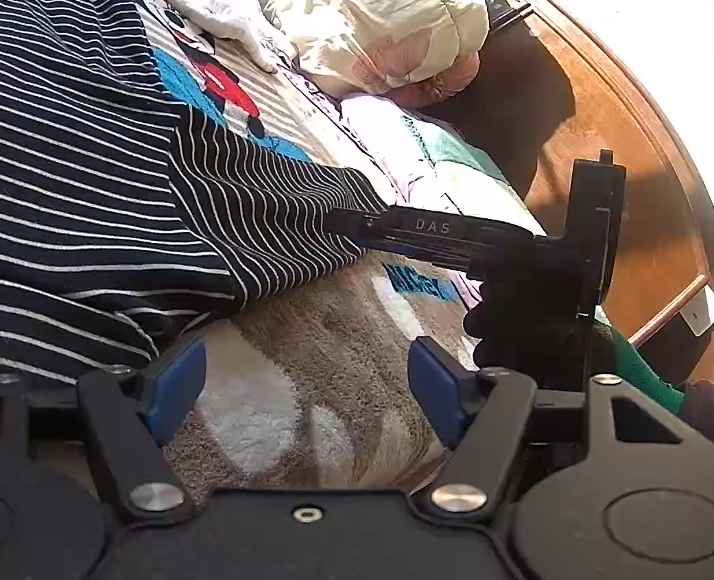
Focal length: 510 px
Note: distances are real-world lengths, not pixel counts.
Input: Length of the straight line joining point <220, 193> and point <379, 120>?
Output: 55.4 cm
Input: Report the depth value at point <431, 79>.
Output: 96.4 cm
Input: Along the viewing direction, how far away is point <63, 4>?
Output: 26.0 cm
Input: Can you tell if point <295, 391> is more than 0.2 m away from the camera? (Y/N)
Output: Y
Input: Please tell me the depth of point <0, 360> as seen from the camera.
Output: 11.6 cm
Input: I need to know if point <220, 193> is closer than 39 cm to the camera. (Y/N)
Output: Y
